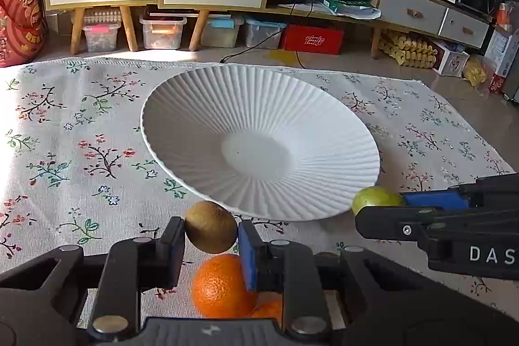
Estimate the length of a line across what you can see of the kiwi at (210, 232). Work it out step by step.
Real size: about 2.2 cm
Edges: (210, 202), (210, 254)
Size in pixels = 254 - 202 = 52 px
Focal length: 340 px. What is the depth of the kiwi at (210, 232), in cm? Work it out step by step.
Distance from the camera = focal length * real size / size in pixels = 340 * 2.2 / 52 = 14.4 cm
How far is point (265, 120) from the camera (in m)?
0.339
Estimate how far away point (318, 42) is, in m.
1.348
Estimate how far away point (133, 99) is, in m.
0.359
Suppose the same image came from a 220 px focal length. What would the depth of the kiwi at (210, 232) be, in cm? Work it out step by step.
Distance from the camera = focal length * real size / size in pixels = 220 * 2.2 / 52 = 9.3 cm
